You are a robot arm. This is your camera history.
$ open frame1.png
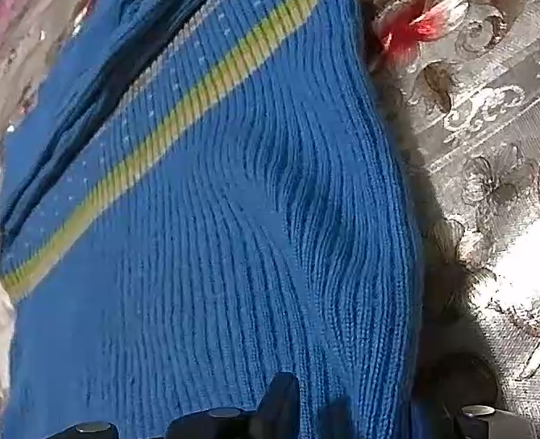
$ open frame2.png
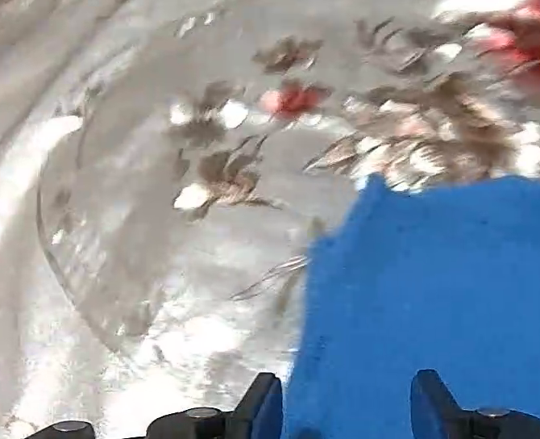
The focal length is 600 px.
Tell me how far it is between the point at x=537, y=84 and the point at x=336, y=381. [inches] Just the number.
8.0
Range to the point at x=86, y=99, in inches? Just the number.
15.2
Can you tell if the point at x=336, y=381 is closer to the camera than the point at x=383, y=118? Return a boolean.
true
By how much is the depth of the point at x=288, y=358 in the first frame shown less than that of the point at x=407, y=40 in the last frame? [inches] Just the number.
7.2
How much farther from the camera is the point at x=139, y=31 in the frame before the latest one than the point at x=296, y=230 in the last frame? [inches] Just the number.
1.9
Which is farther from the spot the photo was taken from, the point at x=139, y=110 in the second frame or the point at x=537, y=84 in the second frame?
point at x=139, y=110 in the second frame
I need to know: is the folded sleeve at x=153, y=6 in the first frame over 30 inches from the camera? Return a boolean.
false
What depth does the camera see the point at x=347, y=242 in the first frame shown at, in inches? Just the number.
6.9
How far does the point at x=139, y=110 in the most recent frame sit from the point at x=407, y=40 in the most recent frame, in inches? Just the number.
6.6
